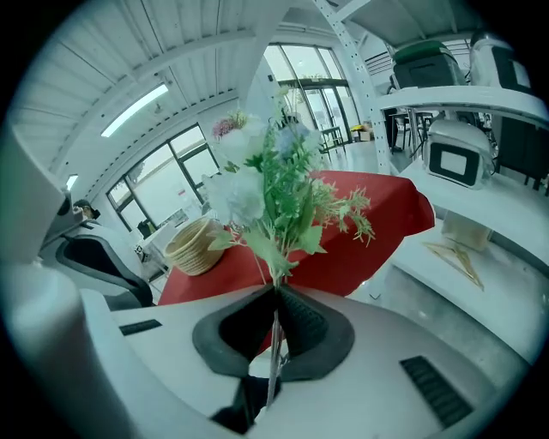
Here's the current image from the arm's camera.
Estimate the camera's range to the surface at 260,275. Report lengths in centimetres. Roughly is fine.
roughly 23 centimetres
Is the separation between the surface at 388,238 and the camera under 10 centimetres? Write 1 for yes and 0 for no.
0
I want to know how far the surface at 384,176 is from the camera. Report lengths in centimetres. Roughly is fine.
roughly 35 centimetres
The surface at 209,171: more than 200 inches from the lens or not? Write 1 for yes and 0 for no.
0
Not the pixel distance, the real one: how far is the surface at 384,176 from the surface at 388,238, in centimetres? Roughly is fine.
roughly 21 centimetres
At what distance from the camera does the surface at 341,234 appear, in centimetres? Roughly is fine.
roughly 23 centimetres
